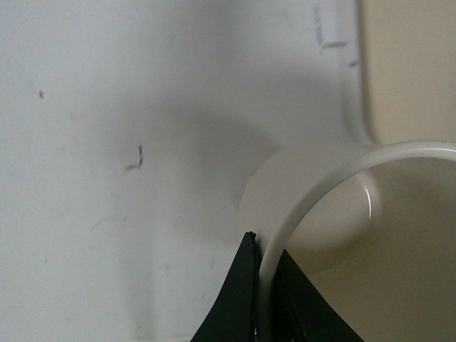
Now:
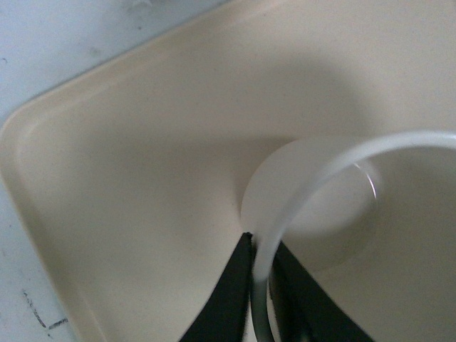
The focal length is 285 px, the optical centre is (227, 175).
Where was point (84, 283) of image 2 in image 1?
[387, 10]
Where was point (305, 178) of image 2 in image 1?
moved
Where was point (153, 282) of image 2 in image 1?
[438, 31]
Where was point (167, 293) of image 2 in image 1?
[445, 44]
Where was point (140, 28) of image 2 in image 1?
out of view
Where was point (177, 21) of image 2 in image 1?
out of view
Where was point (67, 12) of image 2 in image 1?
out of view
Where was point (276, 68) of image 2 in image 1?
out of view
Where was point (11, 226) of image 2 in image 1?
out of view
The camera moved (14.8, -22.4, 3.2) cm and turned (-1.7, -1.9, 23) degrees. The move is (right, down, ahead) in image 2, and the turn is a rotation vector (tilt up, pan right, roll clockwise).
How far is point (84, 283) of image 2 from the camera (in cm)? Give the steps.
In image 1: (387, 10)
Lens distortion: small
Without the rotation = (387, 10) rotated by (1.7, 1.9, -23) degrees = (320, -58)
Disparity in y = -58 - 283 = -341 px
Pixels from centre = -58 - 175 = -233 px
Depth = (focal length * move down - pixels from centre * move ahead) / disparity = (285 * (-22.4) - (-233) * 3.2) / (-341) = (-6384 - (-745.6)) / (-341) = -5638.4 / (-341) = 16.5 cm
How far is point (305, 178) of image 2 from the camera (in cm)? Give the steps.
In image 1: it moved, so can't triangulate
Depth: about 7.9 cm
